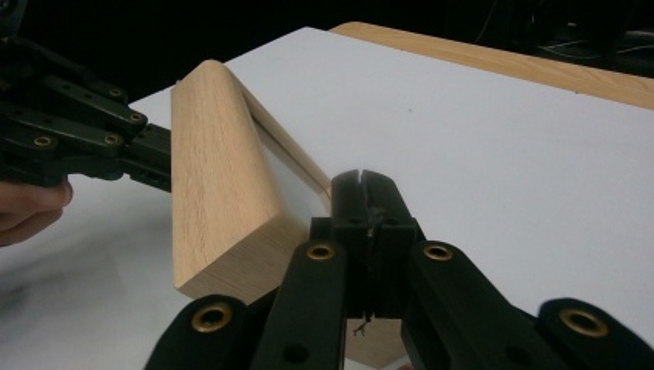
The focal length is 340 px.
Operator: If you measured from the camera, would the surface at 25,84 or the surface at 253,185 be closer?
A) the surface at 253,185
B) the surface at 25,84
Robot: A
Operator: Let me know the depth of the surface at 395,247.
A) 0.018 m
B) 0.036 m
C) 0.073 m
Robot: C
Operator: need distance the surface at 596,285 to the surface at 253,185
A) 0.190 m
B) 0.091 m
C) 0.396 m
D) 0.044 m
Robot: A
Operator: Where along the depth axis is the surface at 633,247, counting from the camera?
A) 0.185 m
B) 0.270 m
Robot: A
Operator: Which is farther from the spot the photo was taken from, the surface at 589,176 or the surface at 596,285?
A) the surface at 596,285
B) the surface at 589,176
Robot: B
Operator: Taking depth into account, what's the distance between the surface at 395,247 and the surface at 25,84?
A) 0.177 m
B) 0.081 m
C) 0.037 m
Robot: A
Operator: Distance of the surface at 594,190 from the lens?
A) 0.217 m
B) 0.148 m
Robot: A
